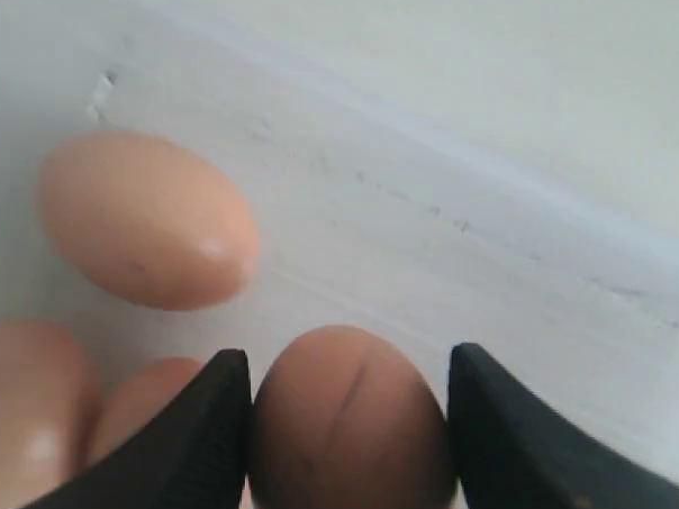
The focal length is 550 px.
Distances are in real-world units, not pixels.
The point at (404, 481) and the point at (368, 247) are 9.8 centimeters apart.
Of the point at (644, 155) and the point at (293, 441), the camera is farther from the point at (644, 155).
The point at (644, 155) and the point at (102, 171) are 17.3 centimeters apart.
In the depth comparison of the point at (102, 171) and the point at (368, 247), the closer one is the point at (102, 171).
The camera is separated from the point at (404, 481) by 9.6 centimeters.
The point at (489, 61) is at a depth of 18.6 centimeters.
The point at (260, 439) appears at a camera distance of 10.6 centimeters.
The vector from the point at (489, 61) to the point at (260, 439) has a length of 14.4 centimeters.
